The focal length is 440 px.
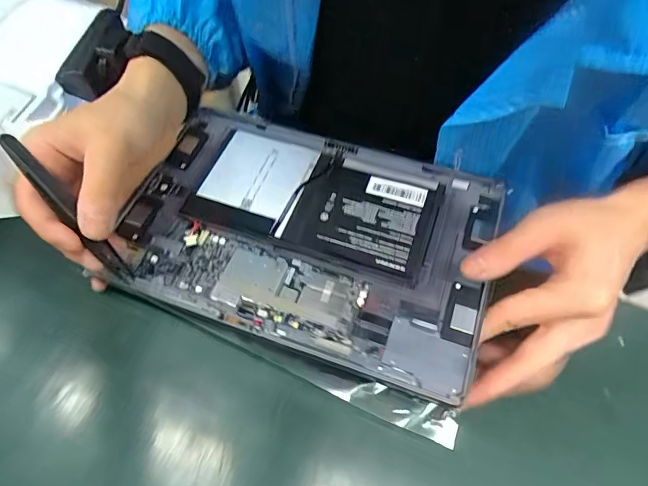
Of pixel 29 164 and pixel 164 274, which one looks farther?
pixel 164 274

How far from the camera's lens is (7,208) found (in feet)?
1.649

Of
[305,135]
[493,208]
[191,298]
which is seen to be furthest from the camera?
[305,135]

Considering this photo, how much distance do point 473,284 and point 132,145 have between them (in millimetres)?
239

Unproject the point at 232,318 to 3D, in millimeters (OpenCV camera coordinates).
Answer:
(-58, 48, 279)

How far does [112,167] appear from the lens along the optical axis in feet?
0.897

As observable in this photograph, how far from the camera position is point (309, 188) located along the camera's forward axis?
33.3 cm

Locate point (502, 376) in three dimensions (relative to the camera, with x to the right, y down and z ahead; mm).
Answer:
(109, 82, 273)

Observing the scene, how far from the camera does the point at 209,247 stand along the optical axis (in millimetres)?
309

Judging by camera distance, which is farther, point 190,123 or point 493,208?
point 190,123

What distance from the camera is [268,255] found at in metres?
0.306

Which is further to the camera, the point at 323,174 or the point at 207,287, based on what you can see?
the point at 323,174

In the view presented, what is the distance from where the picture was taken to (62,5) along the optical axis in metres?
0.999

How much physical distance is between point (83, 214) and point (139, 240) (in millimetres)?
56

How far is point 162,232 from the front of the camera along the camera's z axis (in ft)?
1.039

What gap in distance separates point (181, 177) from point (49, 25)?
86.4 cm

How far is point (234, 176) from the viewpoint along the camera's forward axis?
1.117 feet

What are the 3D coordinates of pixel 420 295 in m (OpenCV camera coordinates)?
(0.062, 0.034, 0.285)

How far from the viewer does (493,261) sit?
10.61 inches

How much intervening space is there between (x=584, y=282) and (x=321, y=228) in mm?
165

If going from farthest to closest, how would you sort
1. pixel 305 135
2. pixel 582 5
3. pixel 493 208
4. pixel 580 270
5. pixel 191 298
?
pixel 305 135
pixel 493 208
pixel 191 298
pixel 580 270
pixel 582 5

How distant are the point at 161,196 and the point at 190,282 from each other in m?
0.080

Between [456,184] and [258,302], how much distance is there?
172 millimetres
